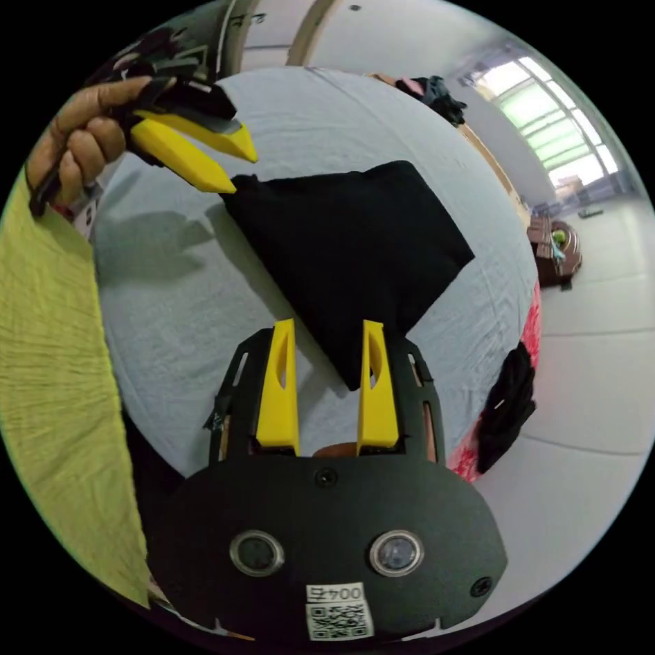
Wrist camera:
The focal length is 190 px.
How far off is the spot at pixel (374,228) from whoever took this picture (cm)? around 26 centimeters
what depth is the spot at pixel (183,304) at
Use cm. around 18 centimeters
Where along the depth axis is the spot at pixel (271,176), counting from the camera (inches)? around 9 inches
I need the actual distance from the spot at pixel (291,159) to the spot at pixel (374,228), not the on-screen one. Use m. around 0.18 meters
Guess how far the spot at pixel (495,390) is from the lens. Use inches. around 14 inches
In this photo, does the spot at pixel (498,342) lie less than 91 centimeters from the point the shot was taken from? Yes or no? yes
